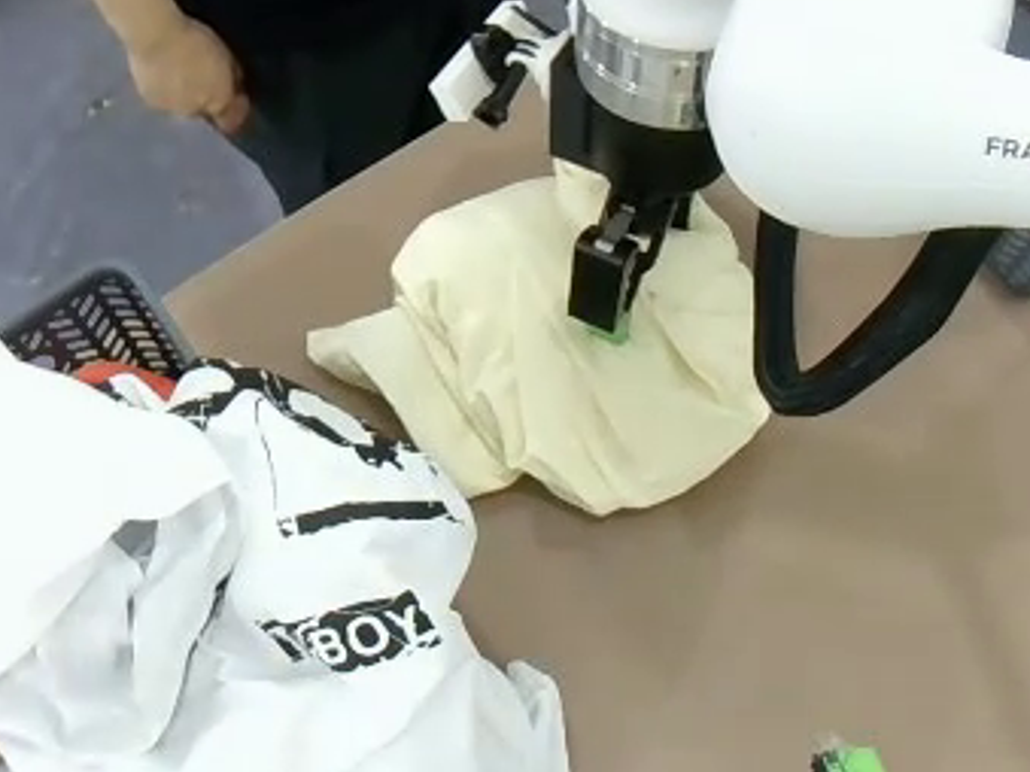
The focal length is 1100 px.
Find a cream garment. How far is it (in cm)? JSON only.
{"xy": [560, 357], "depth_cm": 59.9}
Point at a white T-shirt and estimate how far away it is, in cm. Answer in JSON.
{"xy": [211, 642], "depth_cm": 46.5}
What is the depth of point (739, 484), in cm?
62.6
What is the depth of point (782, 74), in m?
0.302
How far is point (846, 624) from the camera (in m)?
0.595
